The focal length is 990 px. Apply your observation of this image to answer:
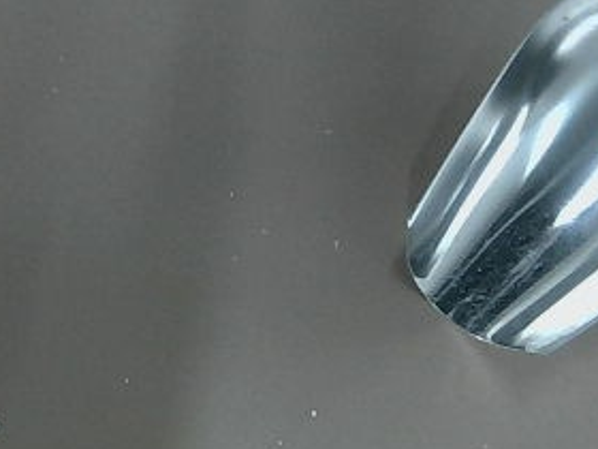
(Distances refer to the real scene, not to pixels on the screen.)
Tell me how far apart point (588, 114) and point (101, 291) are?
0.19 metres

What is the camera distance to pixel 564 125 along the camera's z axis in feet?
1.15

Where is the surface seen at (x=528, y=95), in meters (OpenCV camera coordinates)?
(0.080, -0.045, 0.347)

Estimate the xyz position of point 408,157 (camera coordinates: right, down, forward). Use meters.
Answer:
(0.041, -0.025, 0.373)

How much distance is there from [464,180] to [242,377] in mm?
109

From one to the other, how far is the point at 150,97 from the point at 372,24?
0.291 feet

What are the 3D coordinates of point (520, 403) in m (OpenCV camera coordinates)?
(0.082, 0.066, 0.368)

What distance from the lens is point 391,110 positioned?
374 mm

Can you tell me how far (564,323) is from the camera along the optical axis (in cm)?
35.2

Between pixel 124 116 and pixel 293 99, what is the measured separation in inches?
2.52

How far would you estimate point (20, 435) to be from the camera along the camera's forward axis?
36.2cm

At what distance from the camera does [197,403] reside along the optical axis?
14.37 inches

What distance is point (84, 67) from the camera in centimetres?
37.1

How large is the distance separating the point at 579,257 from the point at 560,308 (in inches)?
0.76

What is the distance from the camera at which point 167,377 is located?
1.198 feet

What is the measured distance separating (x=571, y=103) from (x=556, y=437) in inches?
4.83

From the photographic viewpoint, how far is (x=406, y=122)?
0.37m

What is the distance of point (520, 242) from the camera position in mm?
352
